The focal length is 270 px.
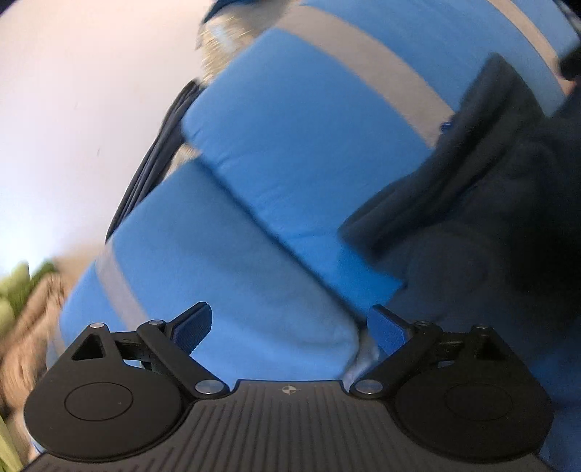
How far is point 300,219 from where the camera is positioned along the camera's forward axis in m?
0.286

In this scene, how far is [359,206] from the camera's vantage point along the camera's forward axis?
25.7cm

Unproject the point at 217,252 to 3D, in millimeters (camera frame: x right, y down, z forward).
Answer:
(-83, 3, 301)

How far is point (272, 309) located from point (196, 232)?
0.412 feet

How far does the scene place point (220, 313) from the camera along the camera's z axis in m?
0.299

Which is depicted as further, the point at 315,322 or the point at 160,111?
the point at 160,111

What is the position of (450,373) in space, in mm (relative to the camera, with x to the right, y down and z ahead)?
(44, 34, 60)

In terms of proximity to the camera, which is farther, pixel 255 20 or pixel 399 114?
pixel 255 20

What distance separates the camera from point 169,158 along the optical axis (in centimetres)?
39.0

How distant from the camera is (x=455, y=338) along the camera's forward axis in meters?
0.083

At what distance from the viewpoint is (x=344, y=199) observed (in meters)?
0.261

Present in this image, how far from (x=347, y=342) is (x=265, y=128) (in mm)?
247

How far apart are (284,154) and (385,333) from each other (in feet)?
0.699

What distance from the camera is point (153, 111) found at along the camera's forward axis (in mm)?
537

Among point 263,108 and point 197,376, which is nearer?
point 197,376

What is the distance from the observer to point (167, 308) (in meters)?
0.311

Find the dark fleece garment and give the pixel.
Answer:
[490,203]

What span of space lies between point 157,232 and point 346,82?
281mm
